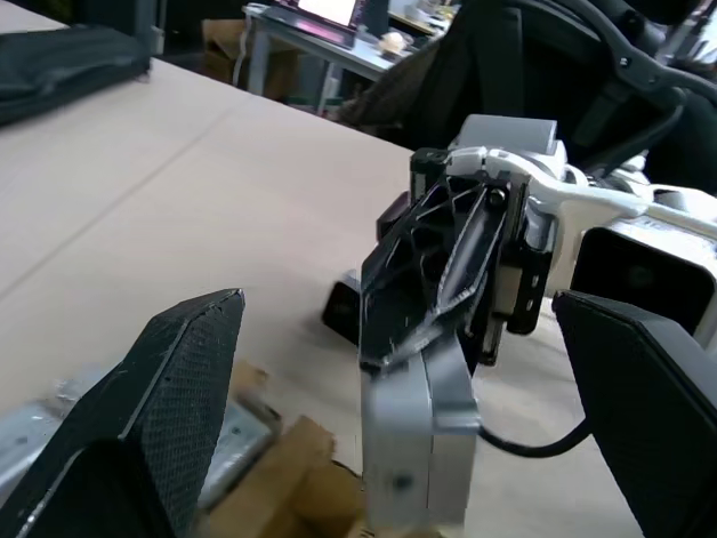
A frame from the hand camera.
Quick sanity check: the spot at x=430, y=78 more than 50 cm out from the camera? Yes
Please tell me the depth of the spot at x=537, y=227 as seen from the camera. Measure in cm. About 13.9 cm
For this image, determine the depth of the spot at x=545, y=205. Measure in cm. About 14.0 cm
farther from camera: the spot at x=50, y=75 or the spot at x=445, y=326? The spot at x=50, y=75
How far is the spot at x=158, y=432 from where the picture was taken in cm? About 6.1 cm
